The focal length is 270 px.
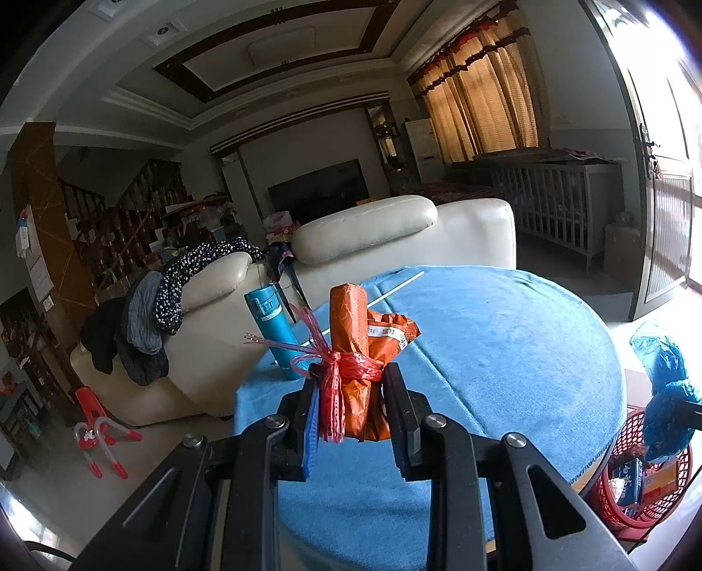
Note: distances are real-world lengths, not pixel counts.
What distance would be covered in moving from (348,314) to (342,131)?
16.996ft

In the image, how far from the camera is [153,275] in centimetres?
92.4

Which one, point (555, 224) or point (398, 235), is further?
point (555, 224)

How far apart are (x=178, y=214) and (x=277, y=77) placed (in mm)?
2597

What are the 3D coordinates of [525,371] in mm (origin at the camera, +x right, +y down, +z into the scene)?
(321, 128, 405)

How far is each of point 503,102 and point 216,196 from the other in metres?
4.42

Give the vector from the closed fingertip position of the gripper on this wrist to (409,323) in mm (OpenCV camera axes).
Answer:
(30, -24, 6)

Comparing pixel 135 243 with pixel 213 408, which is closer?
pixel 213 408

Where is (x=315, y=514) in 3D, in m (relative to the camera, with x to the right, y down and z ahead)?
(-0.050, 0.303, 0.293)

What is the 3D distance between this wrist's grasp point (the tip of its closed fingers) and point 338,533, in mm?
303

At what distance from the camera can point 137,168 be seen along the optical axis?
304.3 centimetres

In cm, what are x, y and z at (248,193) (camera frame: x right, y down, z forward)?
(-186.8, -199.0, 440.7)

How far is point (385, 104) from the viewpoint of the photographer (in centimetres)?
400.4

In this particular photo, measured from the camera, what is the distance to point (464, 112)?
2.87 meters

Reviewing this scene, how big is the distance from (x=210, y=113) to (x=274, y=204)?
2.10 metres

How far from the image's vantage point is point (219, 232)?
3283 millimetres

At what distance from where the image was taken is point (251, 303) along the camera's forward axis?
51.6 centimetres

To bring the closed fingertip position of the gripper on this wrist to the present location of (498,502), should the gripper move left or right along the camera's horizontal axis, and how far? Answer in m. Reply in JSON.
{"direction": "right", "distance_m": 0.042}

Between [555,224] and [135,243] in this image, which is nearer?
[555,224]

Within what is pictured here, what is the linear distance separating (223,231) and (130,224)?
1369 mm

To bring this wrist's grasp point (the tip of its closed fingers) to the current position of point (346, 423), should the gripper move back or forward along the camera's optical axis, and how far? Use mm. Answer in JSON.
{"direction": "back", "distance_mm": 36}

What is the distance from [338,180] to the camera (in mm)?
4493

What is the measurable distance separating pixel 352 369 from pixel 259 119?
17.469ft

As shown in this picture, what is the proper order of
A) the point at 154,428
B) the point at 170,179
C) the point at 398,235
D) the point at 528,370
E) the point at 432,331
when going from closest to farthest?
the point at 528,370 < the point at 432,331 < the point at 398,235 < the point at 154,428 < the point at 170,179

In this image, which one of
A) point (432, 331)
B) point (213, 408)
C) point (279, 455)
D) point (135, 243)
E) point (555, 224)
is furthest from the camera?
point (135, 243)

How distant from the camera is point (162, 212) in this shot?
3218 mm

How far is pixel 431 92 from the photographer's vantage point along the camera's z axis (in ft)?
11.18
